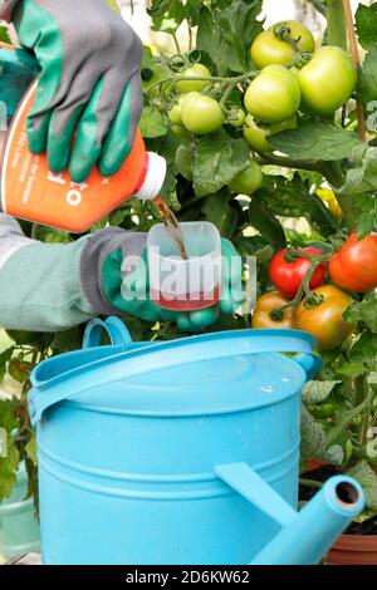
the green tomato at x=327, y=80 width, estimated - 0.2 ft
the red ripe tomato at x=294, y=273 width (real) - 0.2 ft
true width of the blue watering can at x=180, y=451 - 0.7 ft
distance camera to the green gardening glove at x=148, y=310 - 4.5 ft
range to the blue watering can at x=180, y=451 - 3.8 ft
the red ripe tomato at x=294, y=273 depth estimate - 4.6 ft
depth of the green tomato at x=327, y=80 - 4.2 ft
